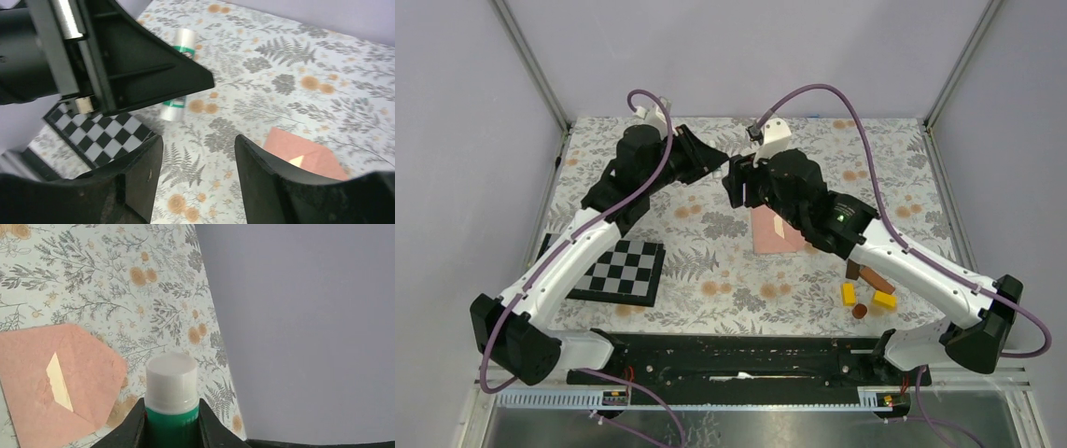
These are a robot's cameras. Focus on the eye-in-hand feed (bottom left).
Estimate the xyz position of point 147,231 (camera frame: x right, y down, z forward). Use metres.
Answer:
(-0.105, -0.215, 0.686)

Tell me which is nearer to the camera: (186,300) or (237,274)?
(186,300)

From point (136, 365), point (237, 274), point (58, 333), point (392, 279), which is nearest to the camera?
point (58, 333)

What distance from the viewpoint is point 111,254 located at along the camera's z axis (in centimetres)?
58.7

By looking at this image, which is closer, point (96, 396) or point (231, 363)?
point (96, 396)

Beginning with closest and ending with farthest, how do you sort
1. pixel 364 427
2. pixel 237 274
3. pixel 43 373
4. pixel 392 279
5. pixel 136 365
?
pixel 43 373
pixel 136 365
pixel 392 279
pixel 364 427
pixel 237 274

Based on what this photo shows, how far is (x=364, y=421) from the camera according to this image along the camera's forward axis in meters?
0.719

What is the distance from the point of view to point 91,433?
1.508ft

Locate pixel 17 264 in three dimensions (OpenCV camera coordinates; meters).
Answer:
(-0.246, -0.098, 0.440)

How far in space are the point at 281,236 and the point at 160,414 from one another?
2.477 ft

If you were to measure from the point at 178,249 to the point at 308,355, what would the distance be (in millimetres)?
387

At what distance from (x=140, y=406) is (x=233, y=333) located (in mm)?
759

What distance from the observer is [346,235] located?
0.715 metres

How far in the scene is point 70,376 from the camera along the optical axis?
18.02 inches

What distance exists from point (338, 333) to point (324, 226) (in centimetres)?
23.2

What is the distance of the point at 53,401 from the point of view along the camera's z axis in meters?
0.426

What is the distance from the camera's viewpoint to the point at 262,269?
819mm

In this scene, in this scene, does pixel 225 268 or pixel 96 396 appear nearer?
pixel 96 396

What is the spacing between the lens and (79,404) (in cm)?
45.8

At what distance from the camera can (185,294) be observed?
73.8 cm

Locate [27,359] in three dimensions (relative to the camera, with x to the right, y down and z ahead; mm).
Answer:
(-222, 31, 414)

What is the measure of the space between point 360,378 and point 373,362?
4.3 centimetres

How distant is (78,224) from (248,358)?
51.6 cm
